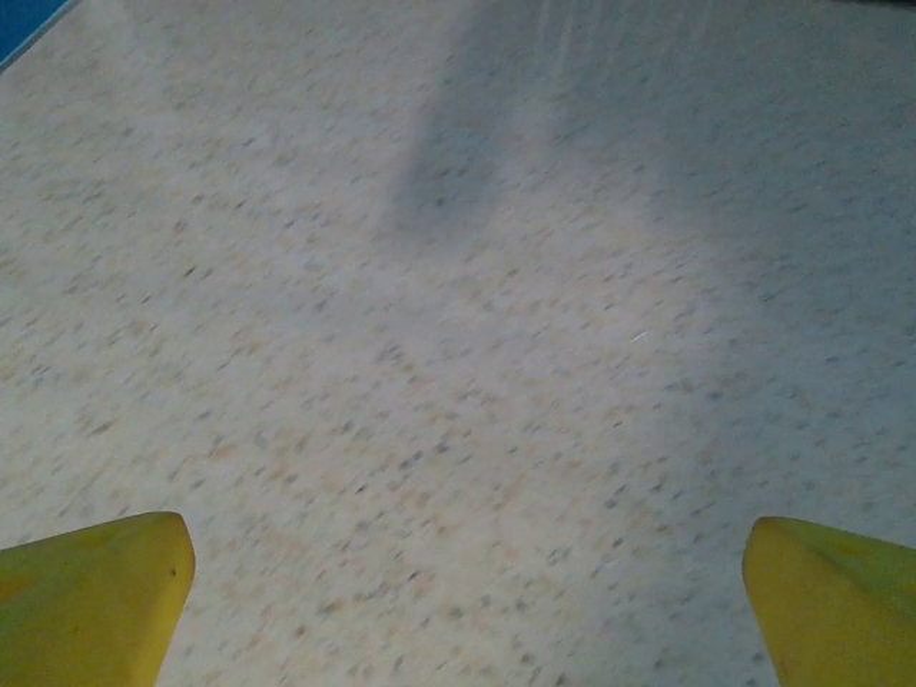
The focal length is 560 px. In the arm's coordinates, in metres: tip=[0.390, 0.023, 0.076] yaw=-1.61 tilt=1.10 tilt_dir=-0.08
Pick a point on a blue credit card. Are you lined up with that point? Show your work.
Blue credit card: at (33, 25)
Where the gripper would land if lowered vertically: (445, 618)
Offset right in the image ≈ -0.225 m
Offset up in the image ≈ 0.277 m
Image right, in the arm's axes = (cos(yaw), sin(yaw)) = (cos(-1.61), sin(-1.61)) = (-0.039, -0.999)
Image up, in the arm's axes = (-sin(yaw), cos(yaw)) = (0.999, -0.039)
Move = offset right × image right + offset up × image up = -0.225 × (-0.039, -0.999) + 0.277 × (0.999, -0.039) = (0.285, 0.214) m
Target = tip + move = (0.390, 0.023) + (0.285, 0.214) = (0.675, 0.237) m
Distance to move = √(0.285² + 0.214²) = 0.356 m
Lined up (within 0.02 m)? 0.356 ≥ 0.02, so no
